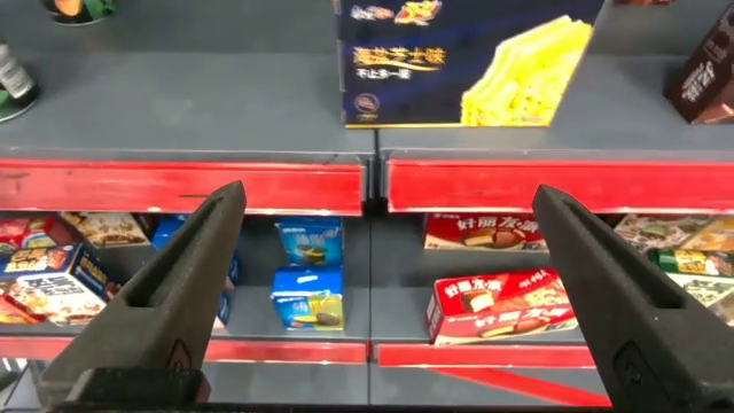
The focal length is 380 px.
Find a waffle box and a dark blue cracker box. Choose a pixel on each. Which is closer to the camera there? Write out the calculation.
Waffle box: pixel (452, 62), depth ≈ 24.2 cm
Dark blue cracker box: pixel (312, 234), depth ≈ 59.1 cm
Comparison: 24.2 < 59.1
Answer: waffle box
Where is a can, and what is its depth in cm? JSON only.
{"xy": [18, 87], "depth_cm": 29.6}
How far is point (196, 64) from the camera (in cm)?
35.0
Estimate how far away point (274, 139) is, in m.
0.282
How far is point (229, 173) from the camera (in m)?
0.273
